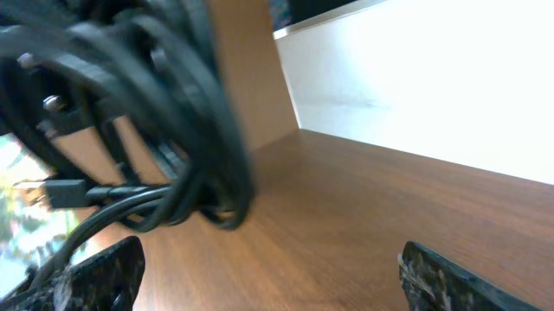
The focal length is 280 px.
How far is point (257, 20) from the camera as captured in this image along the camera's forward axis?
1013 mm

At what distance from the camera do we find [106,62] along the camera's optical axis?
0.10 metres

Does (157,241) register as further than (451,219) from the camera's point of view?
Yes

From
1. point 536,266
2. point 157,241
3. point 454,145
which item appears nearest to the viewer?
point 536,266

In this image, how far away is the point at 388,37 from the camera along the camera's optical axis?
0.65 m

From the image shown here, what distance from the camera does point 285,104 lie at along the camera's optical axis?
3.711ft

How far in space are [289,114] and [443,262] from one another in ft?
3.57

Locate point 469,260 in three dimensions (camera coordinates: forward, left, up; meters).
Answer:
(0.397, -0.277, -0.152)

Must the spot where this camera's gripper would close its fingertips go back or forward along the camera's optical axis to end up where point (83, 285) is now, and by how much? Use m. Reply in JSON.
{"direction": "back", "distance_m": 0.029}

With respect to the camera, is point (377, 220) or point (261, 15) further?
point (261, 15)

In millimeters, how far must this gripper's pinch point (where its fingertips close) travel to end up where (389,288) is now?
371

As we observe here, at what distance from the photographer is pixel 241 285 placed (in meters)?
0.47

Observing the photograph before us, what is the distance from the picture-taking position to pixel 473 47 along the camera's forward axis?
50.6 centimetres

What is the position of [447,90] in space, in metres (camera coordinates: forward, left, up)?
(0.575, -0.356, 0.132)

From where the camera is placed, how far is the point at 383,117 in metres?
0.75

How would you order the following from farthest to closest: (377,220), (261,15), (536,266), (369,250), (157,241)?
(261,15) > (157,241) > (377,220) > (369,250) > (536,266)

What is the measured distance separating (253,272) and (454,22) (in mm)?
585

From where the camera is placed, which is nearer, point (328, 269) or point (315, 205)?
point (328, 269)

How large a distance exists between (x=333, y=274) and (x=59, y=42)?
1.452 ft

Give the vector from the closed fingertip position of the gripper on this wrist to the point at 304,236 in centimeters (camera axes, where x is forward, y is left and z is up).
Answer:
(45.1, -5.7, -12.5)

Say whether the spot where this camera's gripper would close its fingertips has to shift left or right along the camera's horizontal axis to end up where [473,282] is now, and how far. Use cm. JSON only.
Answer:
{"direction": "right", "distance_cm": 4.7}

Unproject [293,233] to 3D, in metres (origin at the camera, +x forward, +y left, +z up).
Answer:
(0.561, -0.036, -0.159)

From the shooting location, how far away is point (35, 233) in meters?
2.30

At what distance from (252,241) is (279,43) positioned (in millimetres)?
770

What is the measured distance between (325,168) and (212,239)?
357 millimetres

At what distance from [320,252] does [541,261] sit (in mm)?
299

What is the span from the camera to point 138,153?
911mm
